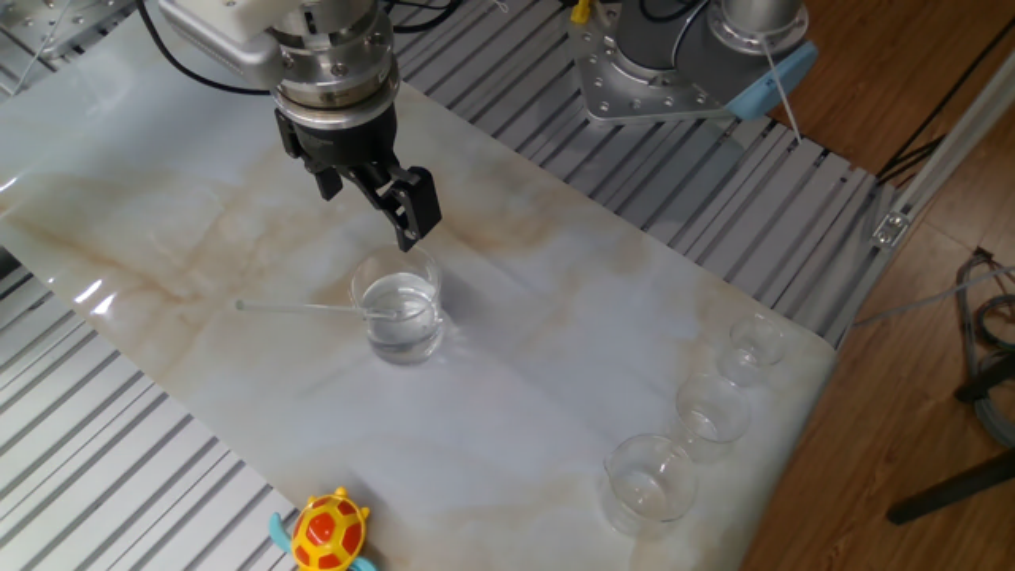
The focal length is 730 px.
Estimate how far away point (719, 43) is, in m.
0.849
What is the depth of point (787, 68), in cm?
84.1
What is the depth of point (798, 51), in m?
0.843
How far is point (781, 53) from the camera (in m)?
0.831
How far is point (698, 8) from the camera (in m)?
0.891
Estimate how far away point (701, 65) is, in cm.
90.1
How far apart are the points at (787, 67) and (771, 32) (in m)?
0.052
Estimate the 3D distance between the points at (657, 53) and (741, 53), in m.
0.148
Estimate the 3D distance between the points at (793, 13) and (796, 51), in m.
0.064
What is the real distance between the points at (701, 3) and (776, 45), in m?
0.119
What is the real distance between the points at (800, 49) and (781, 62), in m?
0.027
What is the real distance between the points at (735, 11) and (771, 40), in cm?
5.4
